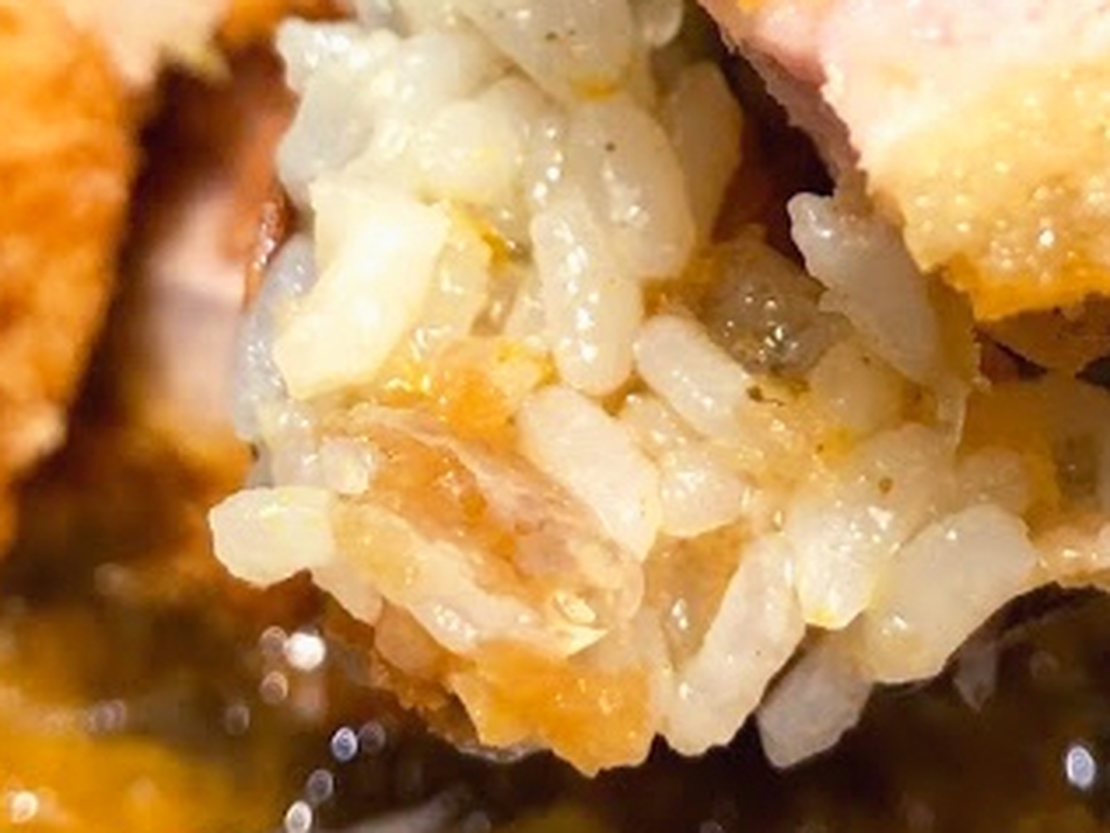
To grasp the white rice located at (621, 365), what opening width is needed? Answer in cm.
5.0

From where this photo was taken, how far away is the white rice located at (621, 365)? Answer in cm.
21.8

